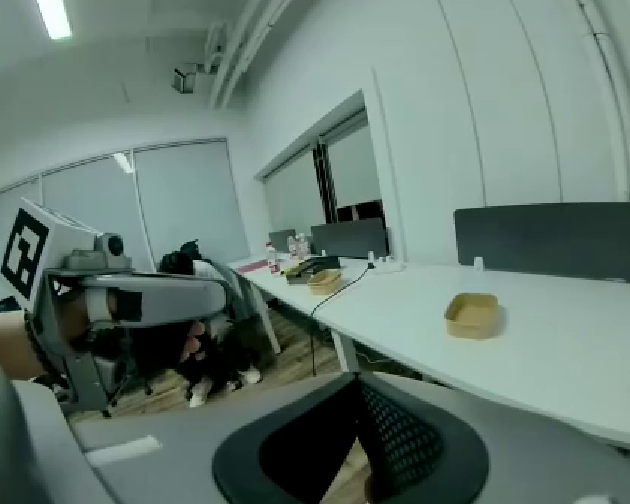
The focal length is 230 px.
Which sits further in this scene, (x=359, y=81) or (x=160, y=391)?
(x=160, y=391)

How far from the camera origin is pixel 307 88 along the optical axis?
162.8cm

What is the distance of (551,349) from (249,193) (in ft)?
10.531

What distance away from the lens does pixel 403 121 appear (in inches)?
39.76

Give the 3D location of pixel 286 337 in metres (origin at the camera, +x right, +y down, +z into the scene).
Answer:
(-0.289, 0.815, 2.108)

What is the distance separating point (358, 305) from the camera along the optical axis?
0.753 metres

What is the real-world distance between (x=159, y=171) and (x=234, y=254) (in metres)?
1.357

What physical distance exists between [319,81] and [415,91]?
34.89 inches

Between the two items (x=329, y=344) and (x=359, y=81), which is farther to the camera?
(x=329, y=344)

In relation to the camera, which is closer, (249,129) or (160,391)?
(160,391)

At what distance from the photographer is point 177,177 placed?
2.529 m

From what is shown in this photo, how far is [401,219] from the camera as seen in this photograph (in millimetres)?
1166

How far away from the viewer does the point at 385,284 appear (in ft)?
2.869

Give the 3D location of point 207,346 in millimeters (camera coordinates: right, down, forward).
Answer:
(-786, 656, 1507)

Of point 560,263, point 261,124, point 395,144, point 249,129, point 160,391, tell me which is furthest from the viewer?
point 249,129

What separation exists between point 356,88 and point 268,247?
1.120 m

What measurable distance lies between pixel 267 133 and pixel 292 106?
65.0 cm

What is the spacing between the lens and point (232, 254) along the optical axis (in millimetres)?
2889

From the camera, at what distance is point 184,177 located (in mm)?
2577

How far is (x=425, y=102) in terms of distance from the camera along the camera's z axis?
87.7 centimetres

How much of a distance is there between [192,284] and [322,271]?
3.059 feet

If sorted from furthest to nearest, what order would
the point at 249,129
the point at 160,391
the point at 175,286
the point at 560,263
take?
the point at 249,129 > the point at 160,391 > the point at 560,263 > the point at 175,286

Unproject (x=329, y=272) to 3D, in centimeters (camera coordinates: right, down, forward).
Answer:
(7.0, 9.9, 106.9)
